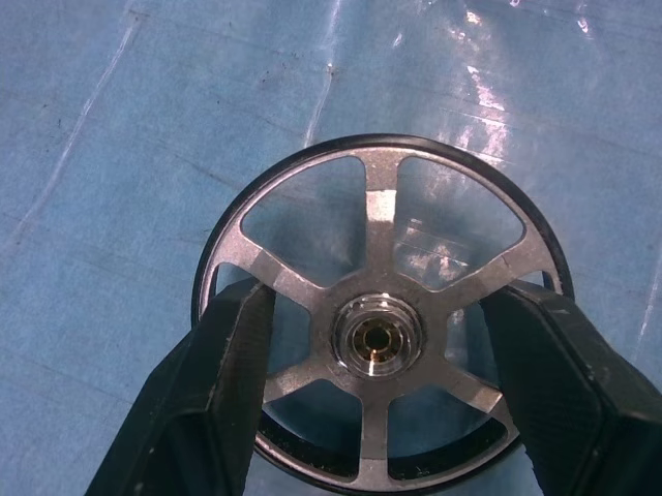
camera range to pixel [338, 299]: 9.3 cm
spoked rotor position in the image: [379, 337]
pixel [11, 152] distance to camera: 13.6 cm
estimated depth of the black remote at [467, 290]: Can't see any black remote
